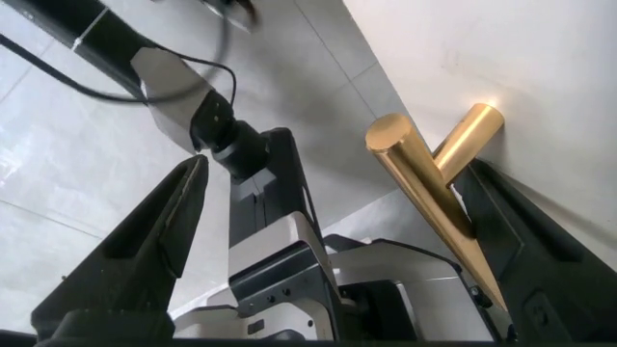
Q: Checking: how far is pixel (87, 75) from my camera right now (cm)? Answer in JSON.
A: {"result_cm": 53.5}
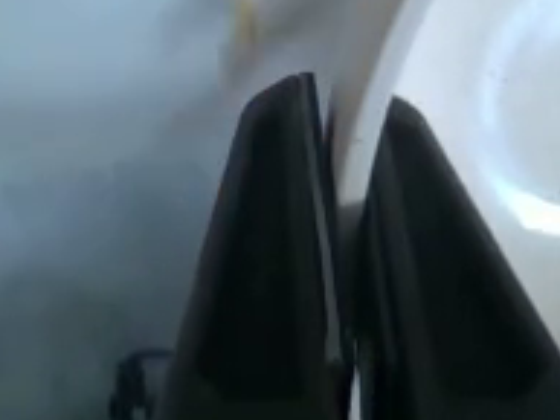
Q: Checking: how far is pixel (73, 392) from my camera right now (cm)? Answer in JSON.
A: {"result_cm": 93.9}
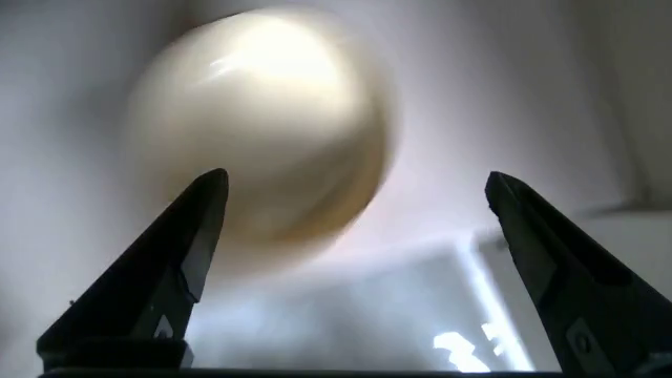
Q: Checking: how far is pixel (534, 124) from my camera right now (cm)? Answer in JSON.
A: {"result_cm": 20.8}
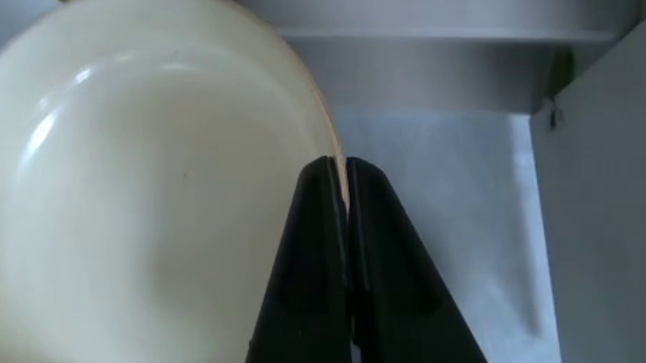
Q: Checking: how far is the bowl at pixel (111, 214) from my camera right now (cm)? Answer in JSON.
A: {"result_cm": 17.8}
